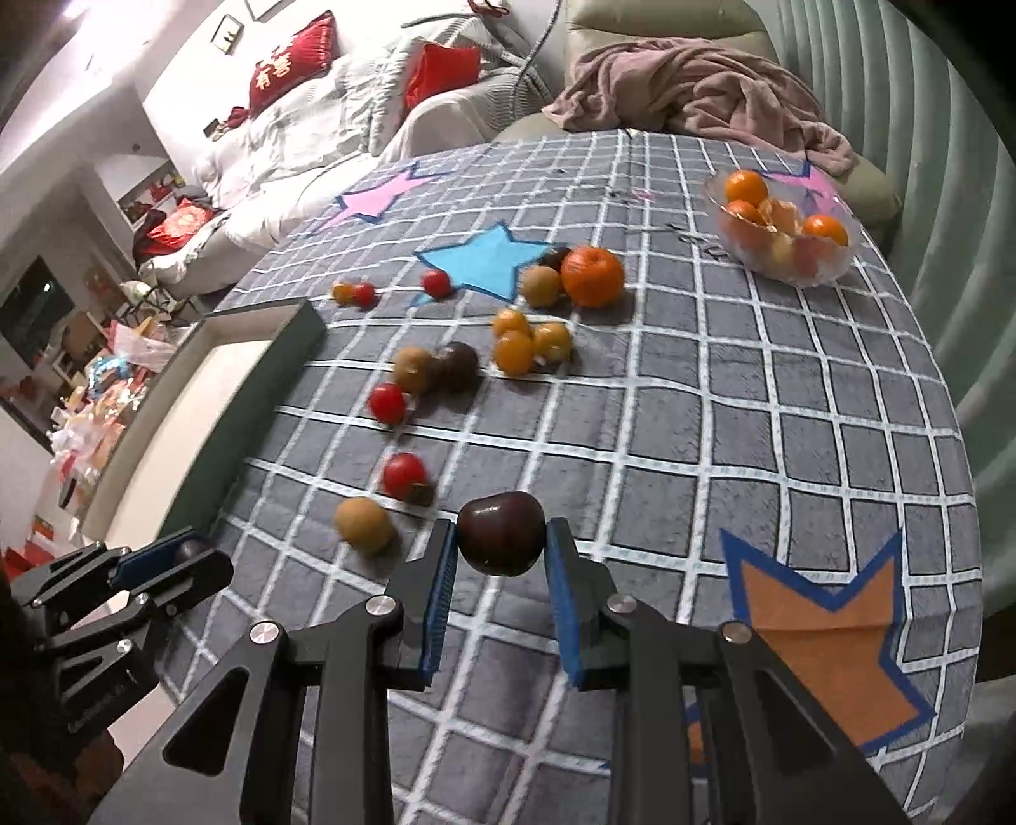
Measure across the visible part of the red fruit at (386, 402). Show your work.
True size ≈ 2.3 cm
Edges: (380, 384), (393, 424)
Apparent size = √((393 - 380)² + (424 - 384)²) = 42 px
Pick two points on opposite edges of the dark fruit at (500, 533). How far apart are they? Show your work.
True size ≈ 2.6 cm
Edges: (500, 494), (500, 575)
Apparent size = 575 - 494 = 81 px
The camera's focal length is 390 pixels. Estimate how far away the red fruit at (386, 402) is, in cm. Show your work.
Depth = focal length × true size / apparent size = 390 × 2.3 / 42 = 21.4 cm
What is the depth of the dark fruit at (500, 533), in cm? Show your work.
Depth = focal length × true size / apparent size = 390 × 2.6 / 81 = 12.5 cm
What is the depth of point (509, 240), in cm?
29.7
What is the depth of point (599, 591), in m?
0.08
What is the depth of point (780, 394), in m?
0.16
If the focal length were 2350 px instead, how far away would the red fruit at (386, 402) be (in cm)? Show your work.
Depth = focal length × true size / apparent size = 2350 × 2.3 / 42 = 128.7 cm
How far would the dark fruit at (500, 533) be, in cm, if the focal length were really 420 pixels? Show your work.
Depth = focal length × true size / apparent size = 420 × 2.6 / 81 = 13.5 cm
